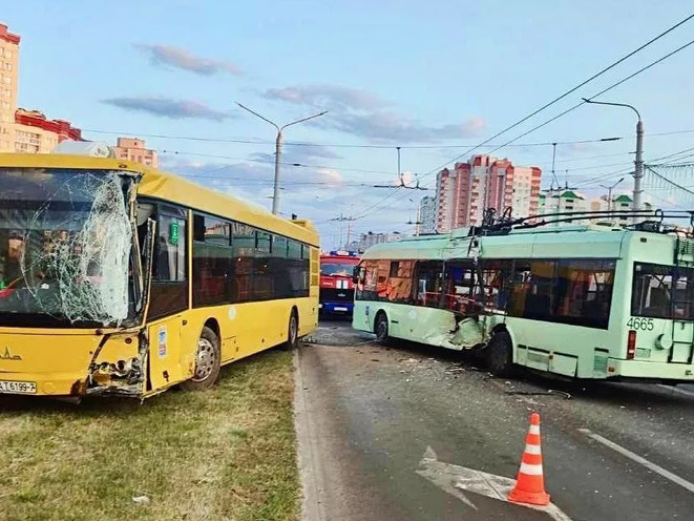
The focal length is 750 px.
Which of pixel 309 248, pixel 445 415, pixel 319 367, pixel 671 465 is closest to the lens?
pixel 671 465

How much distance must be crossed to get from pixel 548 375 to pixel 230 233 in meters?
7.15

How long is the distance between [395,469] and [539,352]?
21.3 feet

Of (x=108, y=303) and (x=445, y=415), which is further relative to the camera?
(x=445, y=415)

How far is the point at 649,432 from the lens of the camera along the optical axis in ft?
30.9

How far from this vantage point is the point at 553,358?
1264 centimetres

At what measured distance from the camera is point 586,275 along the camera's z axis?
12072 mm

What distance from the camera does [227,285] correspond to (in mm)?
11421

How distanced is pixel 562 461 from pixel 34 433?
212 inches

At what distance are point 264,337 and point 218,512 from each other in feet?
28.7

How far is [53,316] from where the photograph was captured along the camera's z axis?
7.90 meters

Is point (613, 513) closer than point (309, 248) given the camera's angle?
Yes

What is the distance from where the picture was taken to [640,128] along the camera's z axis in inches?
1044

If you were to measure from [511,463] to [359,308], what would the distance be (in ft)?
44.8

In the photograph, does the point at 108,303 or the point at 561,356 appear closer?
the point at 108,303

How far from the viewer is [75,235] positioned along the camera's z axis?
7.98 m

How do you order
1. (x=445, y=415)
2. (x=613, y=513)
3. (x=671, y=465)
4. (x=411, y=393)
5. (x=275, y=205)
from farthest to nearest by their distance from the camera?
(x=275, y=205) > (x=411, y=393) > (x=445, y=415) > (x=671, y=465) > (x=613, y=513)

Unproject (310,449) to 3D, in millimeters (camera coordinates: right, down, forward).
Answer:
(-385, 1975, 7874)

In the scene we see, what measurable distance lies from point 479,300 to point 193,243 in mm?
7177

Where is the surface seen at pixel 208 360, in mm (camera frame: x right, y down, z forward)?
(-1979, 1432, 10742)

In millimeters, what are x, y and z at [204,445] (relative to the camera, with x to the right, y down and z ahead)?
(-1402, 1820, 7386)

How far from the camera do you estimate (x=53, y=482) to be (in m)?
5.97

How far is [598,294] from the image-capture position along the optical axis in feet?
38.5
